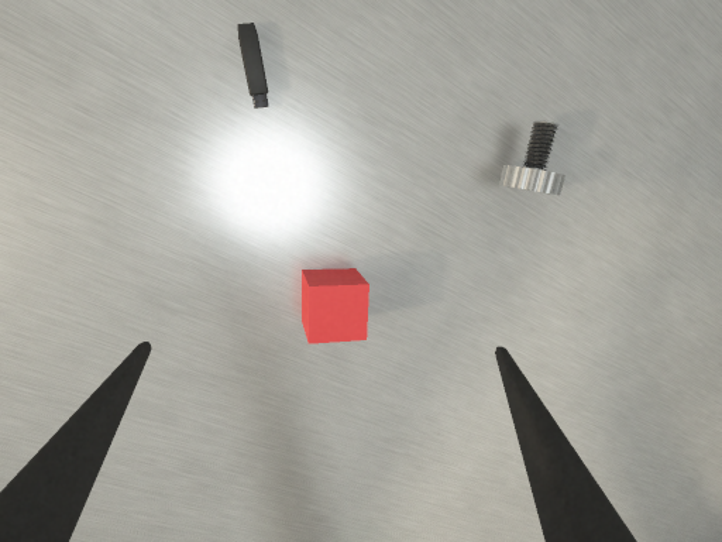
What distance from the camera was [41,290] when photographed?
249 mm

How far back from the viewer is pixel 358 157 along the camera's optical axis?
0.891ft

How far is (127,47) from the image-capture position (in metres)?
0.23

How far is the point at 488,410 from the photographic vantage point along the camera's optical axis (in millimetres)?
351

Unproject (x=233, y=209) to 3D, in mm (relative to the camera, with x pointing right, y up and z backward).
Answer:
(-76, 37, -262)

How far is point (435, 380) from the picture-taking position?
0.33 metres

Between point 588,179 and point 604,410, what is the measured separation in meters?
0.20

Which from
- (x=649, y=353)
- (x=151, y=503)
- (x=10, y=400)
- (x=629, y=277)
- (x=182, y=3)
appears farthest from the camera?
(x=649, y=353)

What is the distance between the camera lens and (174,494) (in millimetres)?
304

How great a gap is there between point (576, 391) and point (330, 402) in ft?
0.69

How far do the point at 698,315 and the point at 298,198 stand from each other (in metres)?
0.36

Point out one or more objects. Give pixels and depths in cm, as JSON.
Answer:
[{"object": "block", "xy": [334, 305], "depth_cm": 25.6}, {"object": "bolt", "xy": [536, 161], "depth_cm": 27.5}, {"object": "plug", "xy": [253, 64], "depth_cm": 23.6}]

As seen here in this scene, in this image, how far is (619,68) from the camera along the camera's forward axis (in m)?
0.30

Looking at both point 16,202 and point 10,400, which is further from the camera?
point 10,400

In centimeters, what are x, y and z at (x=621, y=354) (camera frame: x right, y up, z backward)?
(21.9, -7.1, -36.9)

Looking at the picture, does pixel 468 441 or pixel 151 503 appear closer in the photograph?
pixel 151 503

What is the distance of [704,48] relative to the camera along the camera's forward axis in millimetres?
309

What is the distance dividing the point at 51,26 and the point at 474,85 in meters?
0.23
